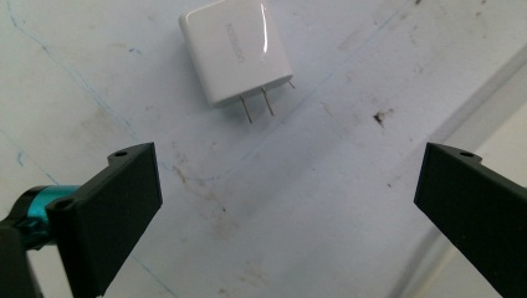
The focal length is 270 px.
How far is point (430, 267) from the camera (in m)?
0.173
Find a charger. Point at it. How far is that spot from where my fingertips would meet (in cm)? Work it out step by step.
Where the fingertips would meet: at (286, 166), depth ≈ 11.4 cm
Charger: at (236, 50), depth ≈ 13.5 cm
Forward = object depth - fingertip depth = 13.5 - 11.4 = 2.1 cm
Right of the fingertips ≈ -2.3 cm
Down from the fingertips ≈ -5.7 cm
Total distance = √(forward² + right² + down²) = √(2.1² + (-2.3)² + (-5.7)²) = 6.5 cm
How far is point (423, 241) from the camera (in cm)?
17.3
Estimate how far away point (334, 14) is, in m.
0.165
